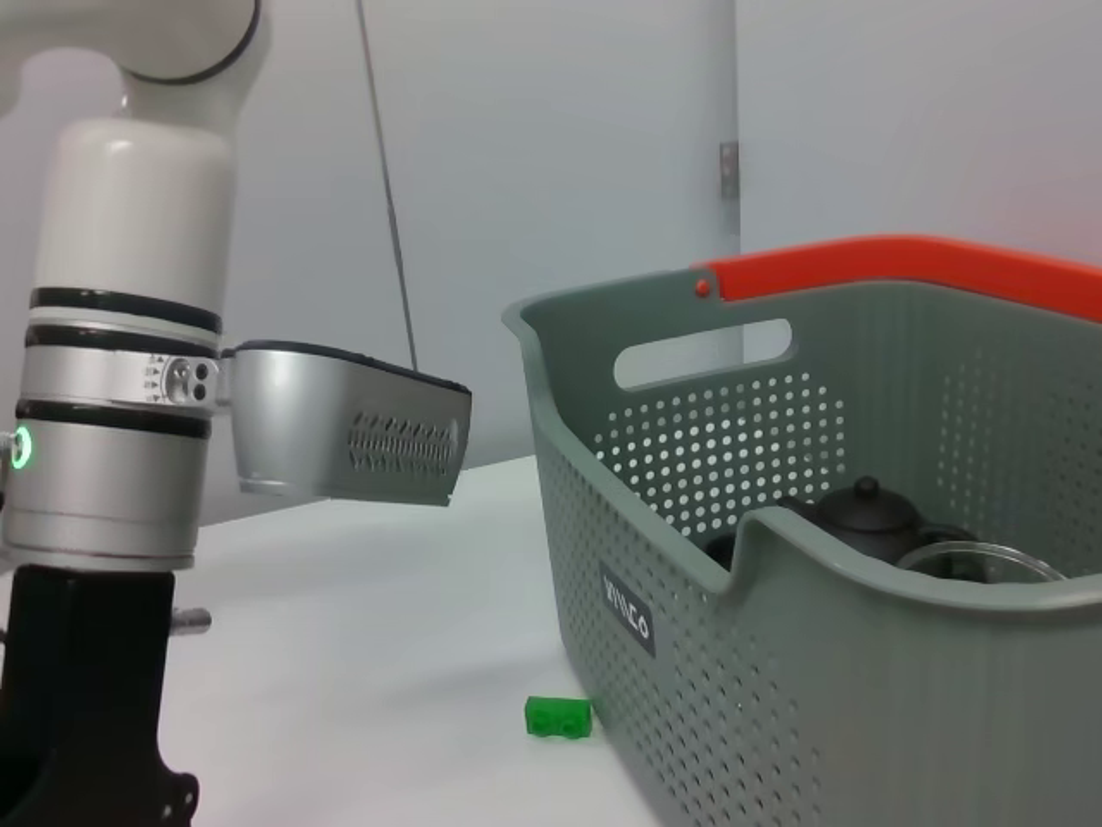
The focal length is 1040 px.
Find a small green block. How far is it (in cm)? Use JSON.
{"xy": [548, 715], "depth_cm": 49.7}
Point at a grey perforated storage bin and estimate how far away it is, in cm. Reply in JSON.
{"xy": [810, 684], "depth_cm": 28.7}
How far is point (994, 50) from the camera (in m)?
0.522
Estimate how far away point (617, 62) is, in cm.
74.2
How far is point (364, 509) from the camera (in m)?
0.772
